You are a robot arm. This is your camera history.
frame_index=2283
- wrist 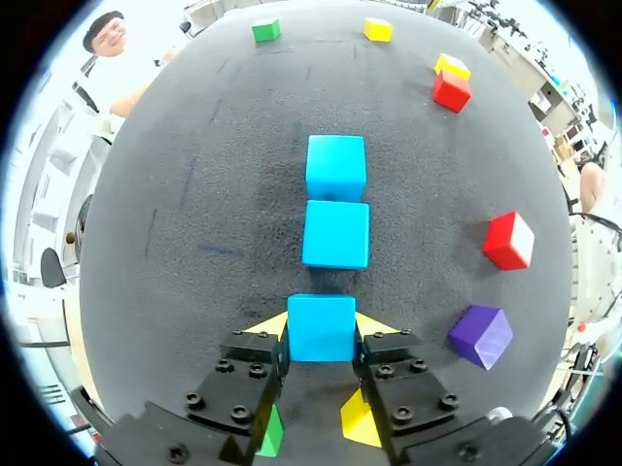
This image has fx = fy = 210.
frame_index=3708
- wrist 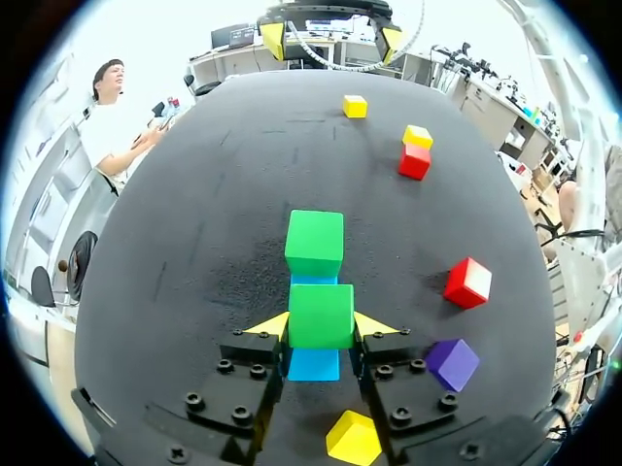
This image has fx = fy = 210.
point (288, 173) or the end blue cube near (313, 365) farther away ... point (288, 173)
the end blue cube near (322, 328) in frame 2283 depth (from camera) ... 3.4 inches
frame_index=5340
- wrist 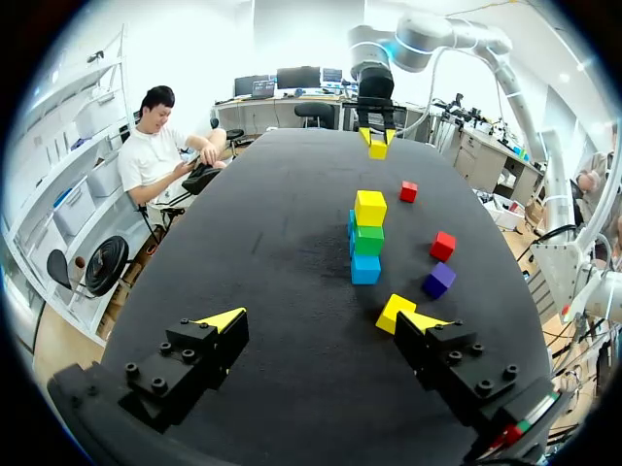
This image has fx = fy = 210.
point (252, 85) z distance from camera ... 80.4 inches
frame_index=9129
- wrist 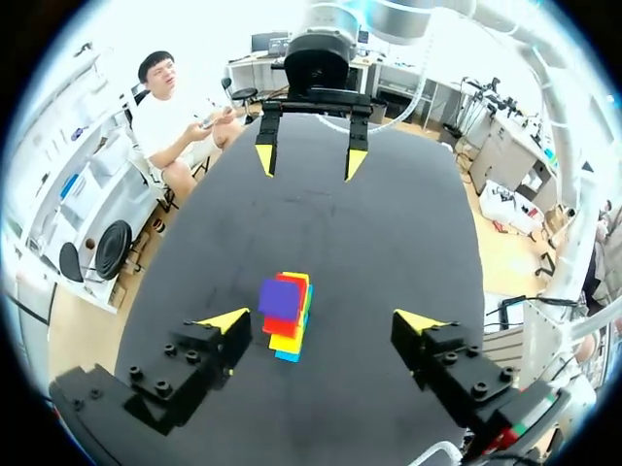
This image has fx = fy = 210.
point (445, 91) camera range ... 70.7 inches
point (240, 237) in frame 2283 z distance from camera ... 4.9 inches
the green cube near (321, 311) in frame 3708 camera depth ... 3.4 inches
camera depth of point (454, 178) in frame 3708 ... 9.0 inches
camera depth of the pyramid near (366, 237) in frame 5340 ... 8.8 inches
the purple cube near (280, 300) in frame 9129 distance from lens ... 6.3 inches
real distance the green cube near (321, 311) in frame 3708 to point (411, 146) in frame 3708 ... 8.3 inches
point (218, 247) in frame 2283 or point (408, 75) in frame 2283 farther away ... point (408, 75) in frame 2283
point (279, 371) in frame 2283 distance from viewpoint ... 2.8 inches
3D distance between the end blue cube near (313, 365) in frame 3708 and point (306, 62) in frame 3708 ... 76.2 inches
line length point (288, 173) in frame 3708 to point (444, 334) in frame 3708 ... 8.8 inches
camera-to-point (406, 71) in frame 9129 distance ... 66.1 inches
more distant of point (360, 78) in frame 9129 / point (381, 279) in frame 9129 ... point (360, 78) in frame 9129
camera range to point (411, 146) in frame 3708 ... 8.1 inches
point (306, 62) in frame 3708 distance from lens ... 49.4 inches
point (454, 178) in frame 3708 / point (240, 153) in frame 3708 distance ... 11.4 inches
